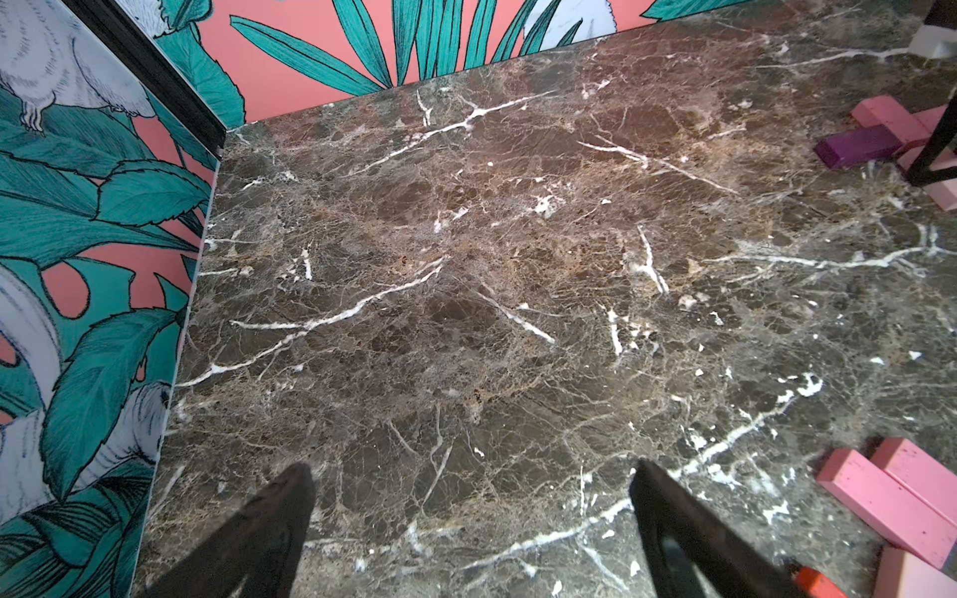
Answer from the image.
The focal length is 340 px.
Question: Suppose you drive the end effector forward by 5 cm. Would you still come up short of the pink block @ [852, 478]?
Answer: Yes.

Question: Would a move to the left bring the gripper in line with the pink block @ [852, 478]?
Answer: No.

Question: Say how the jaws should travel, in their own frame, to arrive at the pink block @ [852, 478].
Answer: Right by 25.5 cm; down by 11.8 cm; forward by 8.3 cm.

